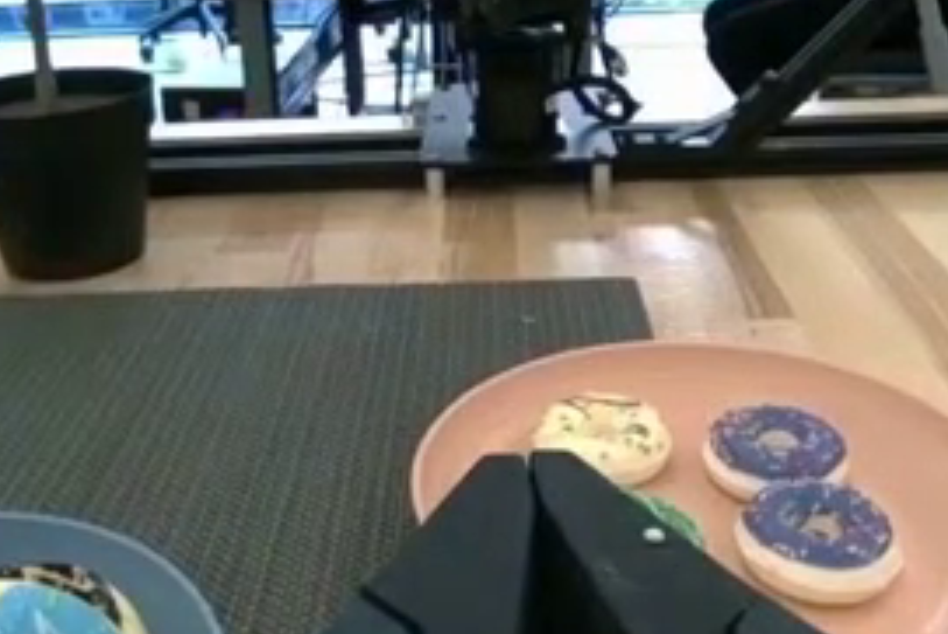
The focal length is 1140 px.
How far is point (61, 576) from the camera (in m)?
0.290
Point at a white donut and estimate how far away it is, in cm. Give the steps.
Position in the image: (599, 425)
Edges: (551, 409), (668, 458)
Size in pixels = sqrt((668 - 551)**2 + (458 - 409)**2) = 127 px
Physical size ~ 4.4 cm
Distance from the camera = focal length * physical size / size in pixels = 1140 * 4.4 / 127 = 39.5 cm
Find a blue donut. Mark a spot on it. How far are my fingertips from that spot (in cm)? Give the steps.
Where the fingertips would meet: at (538, 516), depth ~ 11.0 cm
Blue donut: at (778, 443), depth ~ 38.7 cm
Ahead = object depth - fingertip depth = 38.7 - 11.0 = 27.7 cm
Right of the fingertips ~ 10.8 cm
Down from the fingertips ~ 2.4 cm
Distance = sqrt(ahead**2 + right**2 + down**2) = sqrt(27.7**2 + 10.8**2 + 2.4**2) = 29.8 cm
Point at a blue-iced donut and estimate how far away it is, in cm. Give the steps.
Position in the image: (816, 534)
Edges: (739, 542), (897, 542)
Size in pixels = 897 - 739 = 158 px
Physical size ~ 4.5 cm
Distance from the camera = focal length * physical size / size in pixels = 1140 * 4.5 / 158 = 32.5 cm
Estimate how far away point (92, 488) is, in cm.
40.2
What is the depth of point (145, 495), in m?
0.398
